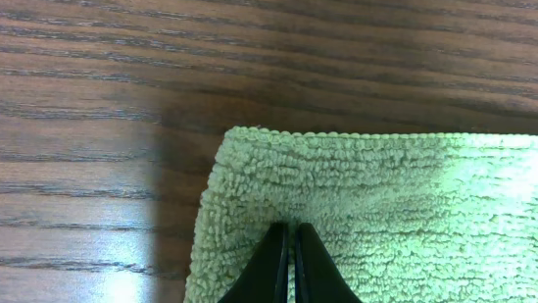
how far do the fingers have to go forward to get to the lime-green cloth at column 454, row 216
7 mm
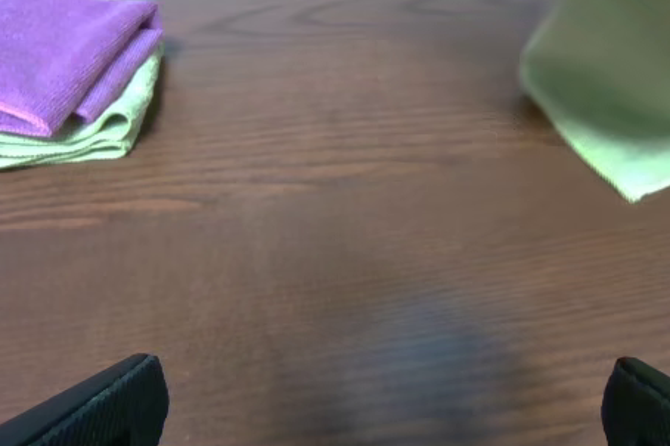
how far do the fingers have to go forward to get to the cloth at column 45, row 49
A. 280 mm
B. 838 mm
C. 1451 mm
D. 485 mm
A. 280 mm
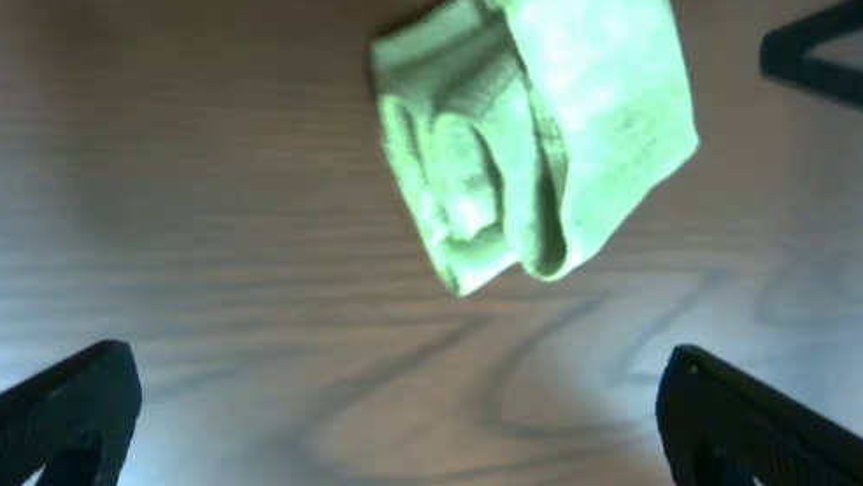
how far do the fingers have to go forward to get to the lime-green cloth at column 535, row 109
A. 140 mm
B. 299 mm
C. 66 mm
A. 140 mm
